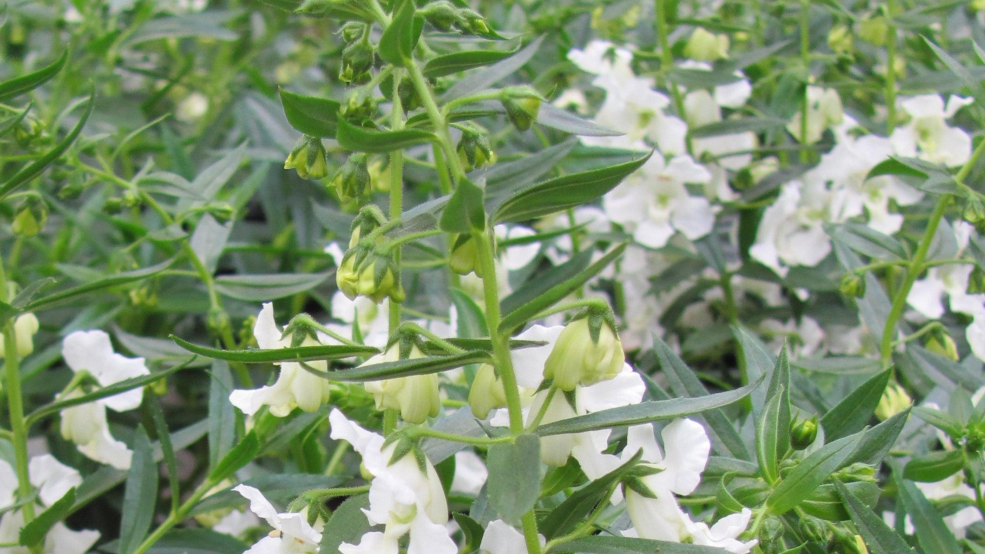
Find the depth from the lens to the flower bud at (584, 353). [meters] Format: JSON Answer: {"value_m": 0.27}
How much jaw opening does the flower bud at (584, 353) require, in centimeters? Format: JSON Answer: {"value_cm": 1}
